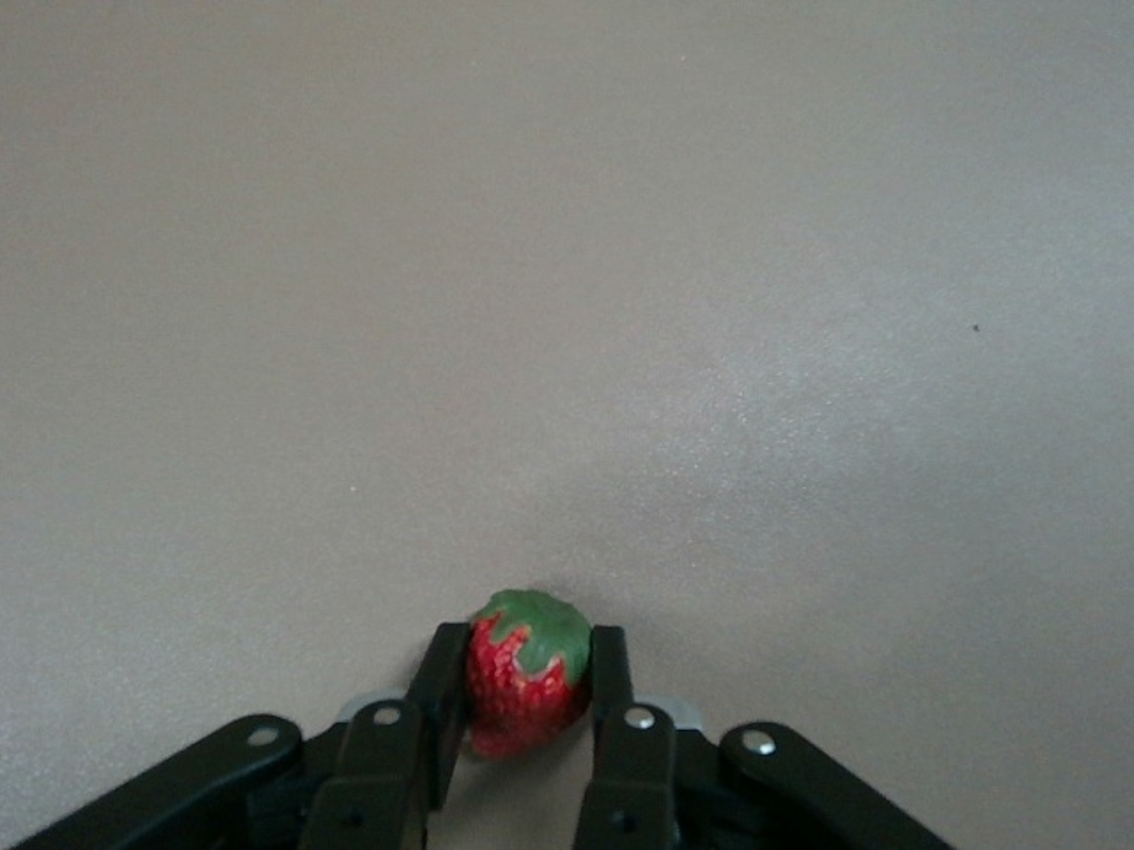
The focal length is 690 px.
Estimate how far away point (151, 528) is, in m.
0.16
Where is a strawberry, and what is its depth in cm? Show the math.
Location: (528, 647)
Opposite edges: (528, 590), (528, 748)
Size in pixels = 748 - 590 = 158 px
Actual size ~ 3.3 cm
Distance from the camera = focal length * actual size / size in pixels = 690 * 3.3 / 158 = 14.4 cm
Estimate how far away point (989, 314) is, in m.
0.21
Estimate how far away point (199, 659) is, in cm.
15.6
